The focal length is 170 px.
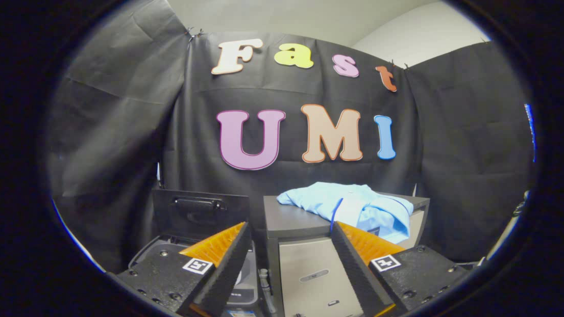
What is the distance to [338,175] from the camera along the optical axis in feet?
2.532

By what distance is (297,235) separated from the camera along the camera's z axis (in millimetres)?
220

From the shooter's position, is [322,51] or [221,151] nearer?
[221,151]

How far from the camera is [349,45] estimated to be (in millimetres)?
1797

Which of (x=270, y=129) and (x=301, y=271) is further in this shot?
(x=270, y=129)

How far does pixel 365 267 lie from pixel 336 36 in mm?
2652

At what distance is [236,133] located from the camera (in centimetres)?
71.8

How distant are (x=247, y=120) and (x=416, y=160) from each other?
1.135 metres

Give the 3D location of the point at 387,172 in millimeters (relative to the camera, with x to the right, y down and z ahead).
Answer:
(608, 92, 832)

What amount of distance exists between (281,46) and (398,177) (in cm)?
118.7

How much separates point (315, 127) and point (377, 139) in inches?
15.42

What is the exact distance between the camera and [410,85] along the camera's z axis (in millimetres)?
971

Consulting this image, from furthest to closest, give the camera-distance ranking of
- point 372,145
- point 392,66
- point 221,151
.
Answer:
point 392,66 > point 372,145 > point 221,151

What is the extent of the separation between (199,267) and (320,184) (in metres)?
0.404

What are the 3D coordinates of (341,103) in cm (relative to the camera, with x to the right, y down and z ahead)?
(31.7, -34.2, 82.0)

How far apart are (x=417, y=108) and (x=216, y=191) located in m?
1.519

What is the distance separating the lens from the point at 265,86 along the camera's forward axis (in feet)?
2.487

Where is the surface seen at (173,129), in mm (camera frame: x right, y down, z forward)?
(-523, -155, 669)

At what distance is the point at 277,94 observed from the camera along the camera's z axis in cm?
76.3

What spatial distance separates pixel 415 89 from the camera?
3.058 feet

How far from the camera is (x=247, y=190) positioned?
708 mm

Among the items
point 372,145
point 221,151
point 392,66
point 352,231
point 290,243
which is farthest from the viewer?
point 392,66

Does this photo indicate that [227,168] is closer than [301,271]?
No
